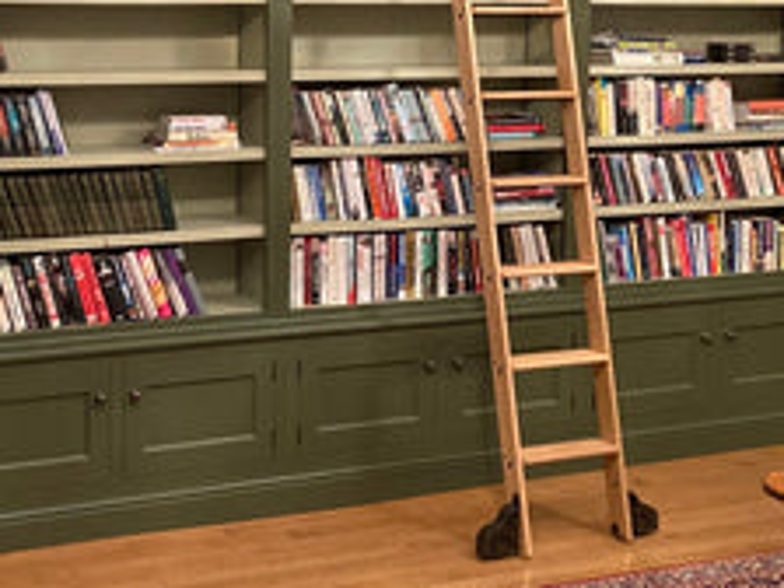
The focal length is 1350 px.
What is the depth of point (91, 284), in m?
4.043
